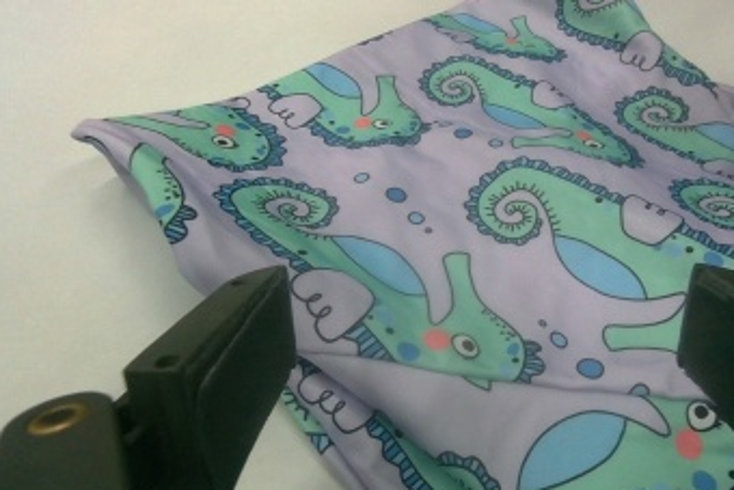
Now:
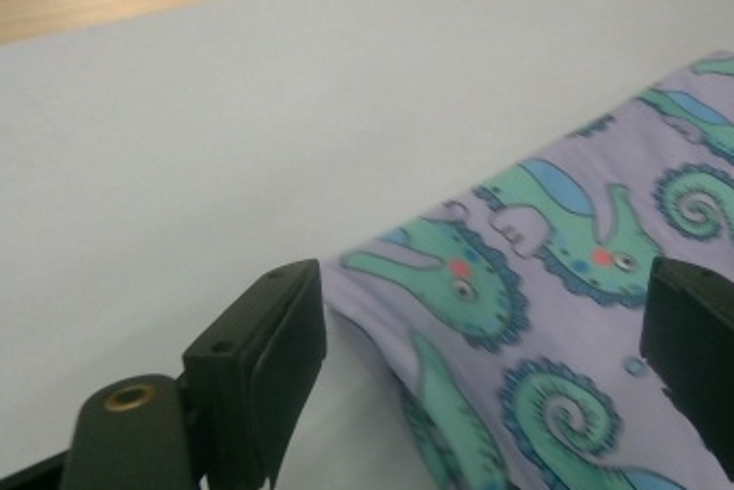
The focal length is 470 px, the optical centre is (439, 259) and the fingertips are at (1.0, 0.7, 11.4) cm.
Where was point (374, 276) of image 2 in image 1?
[134, 126]
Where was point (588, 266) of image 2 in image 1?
[349, 129]
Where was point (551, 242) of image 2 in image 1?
[320, 117]
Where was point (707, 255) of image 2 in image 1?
[455, 114]
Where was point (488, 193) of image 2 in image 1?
[270, 88]
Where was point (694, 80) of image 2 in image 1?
[476, 5]
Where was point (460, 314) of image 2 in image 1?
[213, 152]
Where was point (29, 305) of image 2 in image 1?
out of view
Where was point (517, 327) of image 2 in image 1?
[269, 163]
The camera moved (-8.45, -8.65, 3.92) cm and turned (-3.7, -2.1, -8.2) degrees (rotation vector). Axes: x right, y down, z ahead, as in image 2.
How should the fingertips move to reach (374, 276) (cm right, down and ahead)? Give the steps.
Same point in image 1: (134, 126)
Lens distortion: small
With the camera's turn undone = (134, 126) rotated by (3.7, 2.1, 8.2) degrees = (175, 55)
Shift in y = 55 − 276 = -221 px
Pixels from centre = 55 − 259 = -204 px
Depth = (focal length × move down − pixels from centre × move ahead) ÷ shift = (470 × (-8.65) − (-204) × 3.92) ÷ (-221) = (-4065.5 − (-799.68)) ÷ (-221) = -3265.82 ÷ (-221) = 14.8 cm
Right of the camera = (x − centre x) × depth ÷ focal length = (374 − 439) × 14.8 ÷ 470 = -2.0 cm
Down from the camera = (y − centre y) × depth ÷ focal length = (276 − 259) × 14.8 ÷ 470 = 0.5 cm
Offset = (right, down, depth) − fingertips = (-2.0, 0.5, 14.8) − (1.0, 0.7, 11.4) = (-3.0, -0.2, 3.4) cm
Between the fingers? no
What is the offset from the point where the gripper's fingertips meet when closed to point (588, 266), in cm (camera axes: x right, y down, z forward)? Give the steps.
Same point in image 1: (349, 129)
Lens distortion: small
With the camera's turn undone = (349, 129) rotated by (3.7, 2.1, 8.2) degrees = (387, 86)
Shift in x = 387 − 588 = -201 px
Pixels from centre = 387 − 439 = -52 px
Depth = (focal length × move right − pixels from centre × move ahead) ÷ shift = (470 × (-8.45) − (-52) × 3.92) ÷ (-201) = (-3971.5 − (-203.84)) ÷ (-201) = -3767.66 ÷ (-201) = 18.7 cm
Right of the camera = (x − centre x) × depth ÷ focal length = (588 − 439) × 18.7 ÷ 470 = 5.9 cm
Down from the camera = (y − centre y) × depth ÷ focal length = (266 − 259) × 18.7 ÷ 470 = 0.3 cm
Offset = (right, down, depth) − fingertips = (5.9, 0.3, 18.7) − (1.0, 0.7, 11.4) = (4.9, -0.4, 7.3) cm
Between the fingers? no
